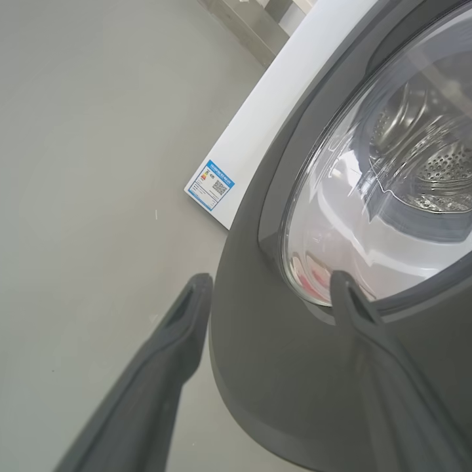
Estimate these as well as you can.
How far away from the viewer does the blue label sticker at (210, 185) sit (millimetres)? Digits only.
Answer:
679
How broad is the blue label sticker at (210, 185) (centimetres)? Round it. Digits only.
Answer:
7
